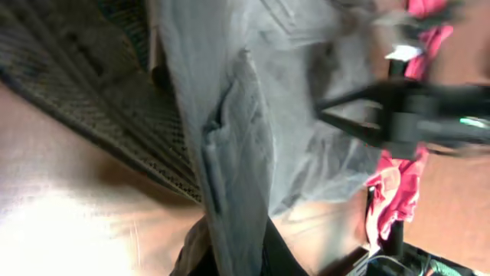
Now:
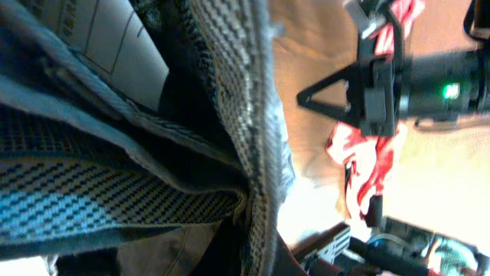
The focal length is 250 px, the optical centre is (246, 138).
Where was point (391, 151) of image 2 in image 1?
[414, 176]
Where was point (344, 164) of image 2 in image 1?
[367, 186]
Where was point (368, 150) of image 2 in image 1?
[393, 174]
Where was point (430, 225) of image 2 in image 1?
[445, 253]
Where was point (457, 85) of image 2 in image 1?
out of view
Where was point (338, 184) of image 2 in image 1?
[359, 207]
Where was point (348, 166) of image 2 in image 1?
[372, 189]
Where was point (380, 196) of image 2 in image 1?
[401, 222]
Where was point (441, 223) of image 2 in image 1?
[457, 252]
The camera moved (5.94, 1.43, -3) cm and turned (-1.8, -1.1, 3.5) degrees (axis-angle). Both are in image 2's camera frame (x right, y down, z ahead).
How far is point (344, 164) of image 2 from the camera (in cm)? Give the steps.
Same point in image 1: (367, 186)
Lens distortion: small
With the camera's turn undone = (367, 186) rotated by (1.8, 1.1, -3.5) degrees = (375, 171)
Shift in x = 375 - 344 = 31 px
Pixels from centre = 375 - 246 = 129 px
Depth = (focal length · move right - pixels from centre · move ahead) / shift = (250 · 5.94 - 129 · (-3)) / 31 = (1485 - (-387)) / 31 = 1872 / 31 = 60.4 cm
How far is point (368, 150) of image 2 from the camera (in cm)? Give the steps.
Same point in image 1: (393, 174)
Lens distortion: small
With the camera's turn undone = (393, 174) rotated by (1.8, 1.1, -3.5) degrees = (401, 157)
Shift in x = 401 - 368 = 33 px
Pixels from centre = 401 - 246 = 155 px
Depth = (focal length · move right - pixels from centre · move ahead) / shift = (250 · 5.94 - 155 · (-3)) / 33 = (1485 - (-465)) / 33 = 1950 / 33 = 59.1 cm
